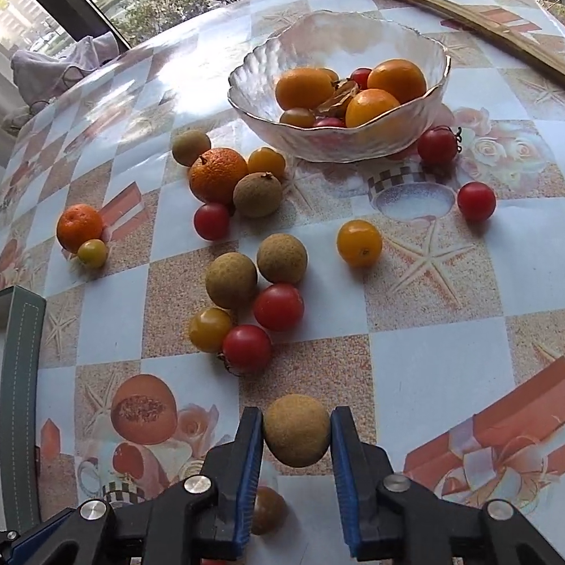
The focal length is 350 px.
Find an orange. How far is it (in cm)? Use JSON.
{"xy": [217, 175], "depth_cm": 17.6}
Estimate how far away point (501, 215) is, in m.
0.150
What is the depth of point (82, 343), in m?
0.213
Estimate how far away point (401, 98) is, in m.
0.158
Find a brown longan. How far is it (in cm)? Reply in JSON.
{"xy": [296, 438], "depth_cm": 10.9}
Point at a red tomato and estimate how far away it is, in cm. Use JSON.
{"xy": [278, 307], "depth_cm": 15.5}
